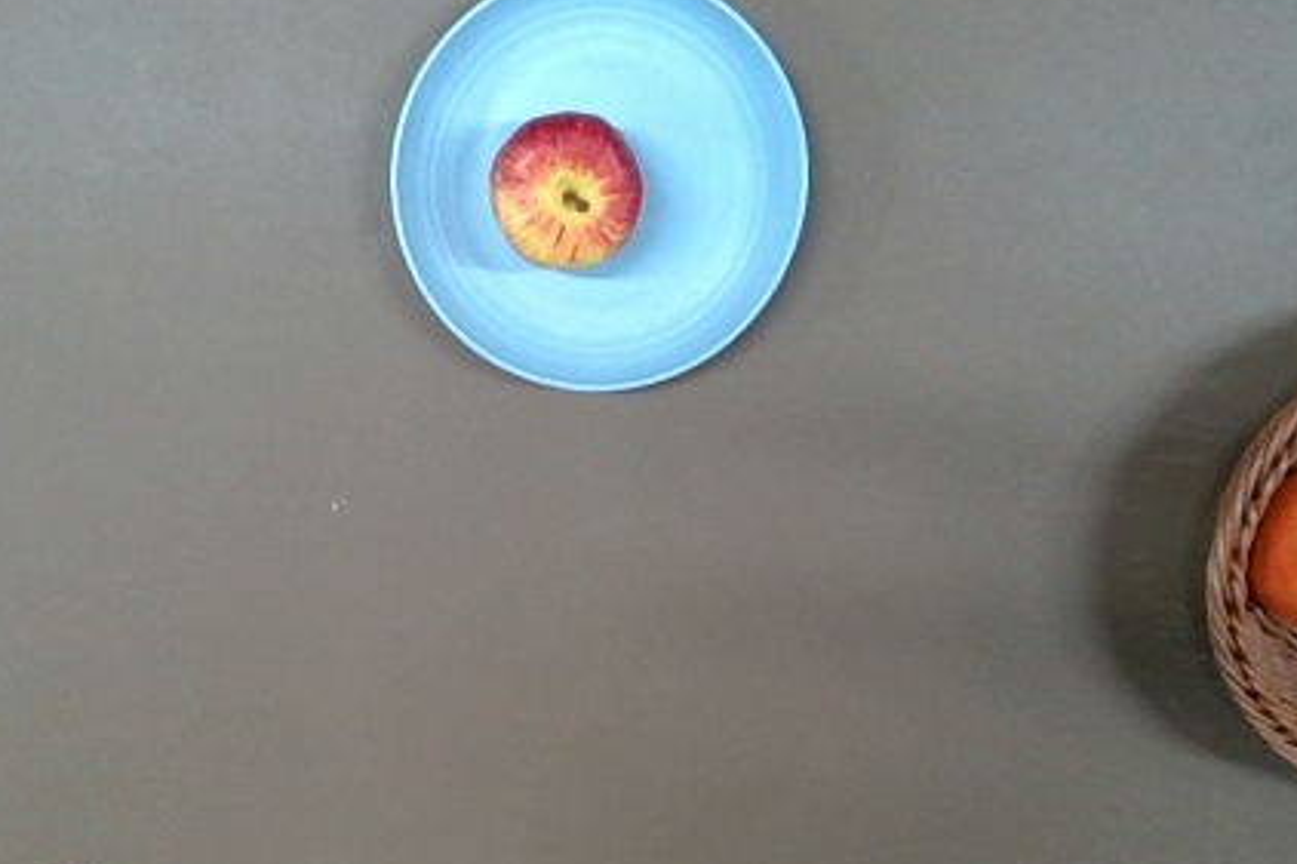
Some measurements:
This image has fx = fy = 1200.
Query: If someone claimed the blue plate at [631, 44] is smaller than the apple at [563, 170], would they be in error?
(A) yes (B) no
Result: A
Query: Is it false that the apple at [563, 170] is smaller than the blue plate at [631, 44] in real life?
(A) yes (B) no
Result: B
